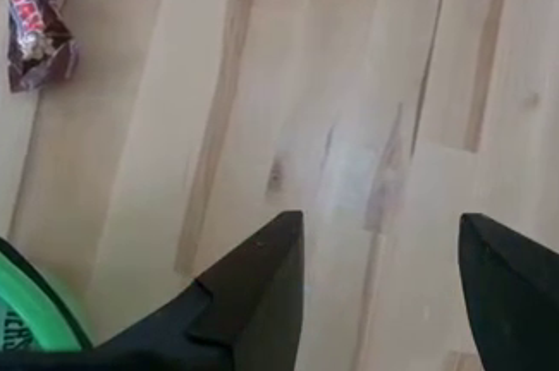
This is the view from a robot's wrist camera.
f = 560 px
if the hand moves 100 mm straight ahead, does it still fall short of the small dark sweet at [40, 42]
Format: JSON Answer: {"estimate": true}
Which way should you move, and how far in each direction, so you point directly at the small dark sweet at [40, 42]? Answer in millimeters. Format: JSON Count right and up as positive. Answer: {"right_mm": -171, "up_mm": 2}
